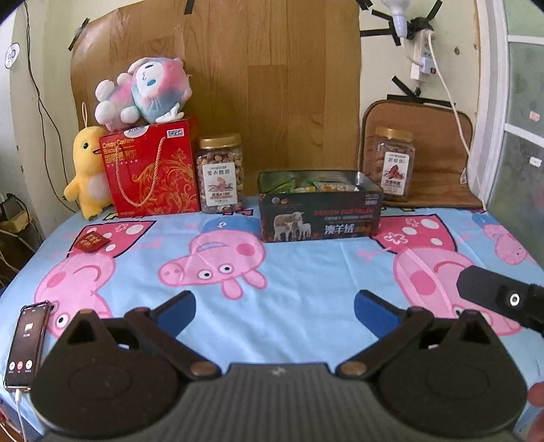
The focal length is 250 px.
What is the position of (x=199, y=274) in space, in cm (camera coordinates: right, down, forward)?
(-11.2, 5.9, 34.5)

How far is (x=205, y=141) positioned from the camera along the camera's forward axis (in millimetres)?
450

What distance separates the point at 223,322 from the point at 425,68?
2.119 ft

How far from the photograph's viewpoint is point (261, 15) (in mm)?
409

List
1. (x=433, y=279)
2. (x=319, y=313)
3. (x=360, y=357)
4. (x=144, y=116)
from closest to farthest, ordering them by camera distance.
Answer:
(x=360, y=357) < (x=319, y=313) < (x=433, y=279) < (x=144, y=116)

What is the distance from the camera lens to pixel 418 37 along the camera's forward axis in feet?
1.313

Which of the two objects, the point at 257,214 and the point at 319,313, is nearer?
the point at 319,313

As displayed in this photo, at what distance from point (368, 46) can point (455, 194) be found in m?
0.462

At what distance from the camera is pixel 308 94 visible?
523 mm

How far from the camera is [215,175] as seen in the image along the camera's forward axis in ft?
1.546

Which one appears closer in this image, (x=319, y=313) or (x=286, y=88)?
(x=319, y=313)

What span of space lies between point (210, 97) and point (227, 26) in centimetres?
18.2

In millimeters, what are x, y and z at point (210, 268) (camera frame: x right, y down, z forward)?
(-98, 51, 357)

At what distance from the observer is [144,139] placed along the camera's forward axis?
422 mm

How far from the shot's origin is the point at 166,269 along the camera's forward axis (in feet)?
1.151

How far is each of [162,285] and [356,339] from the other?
10.21 inches

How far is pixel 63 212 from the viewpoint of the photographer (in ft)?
1.880

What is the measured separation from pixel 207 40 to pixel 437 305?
0.670 m

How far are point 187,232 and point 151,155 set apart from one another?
0.577 feet

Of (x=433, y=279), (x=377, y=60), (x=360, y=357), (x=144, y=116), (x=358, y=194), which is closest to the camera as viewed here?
(x=360, y=357)

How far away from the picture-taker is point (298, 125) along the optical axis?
565 mm

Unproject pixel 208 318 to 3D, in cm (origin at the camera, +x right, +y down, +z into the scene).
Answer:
(-8.1, 10.0, 27.7)

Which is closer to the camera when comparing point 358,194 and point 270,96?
point 358,194
